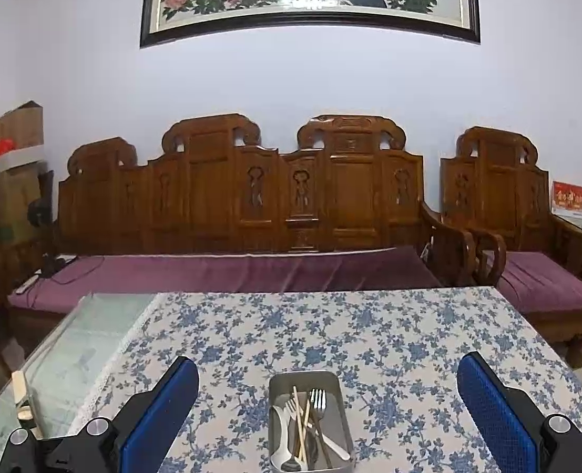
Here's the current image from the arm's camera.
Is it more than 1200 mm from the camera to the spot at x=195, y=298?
no
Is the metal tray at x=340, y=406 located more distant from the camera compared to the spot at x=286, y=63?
no
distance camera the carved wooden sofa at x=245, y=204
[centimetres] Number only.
156.7
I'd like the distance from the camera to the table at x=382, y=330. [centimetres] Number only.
73.0
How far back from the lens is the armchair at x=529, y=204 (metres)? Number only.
1.422
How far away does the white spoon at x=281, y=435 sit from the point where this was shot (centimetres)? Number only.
46.3
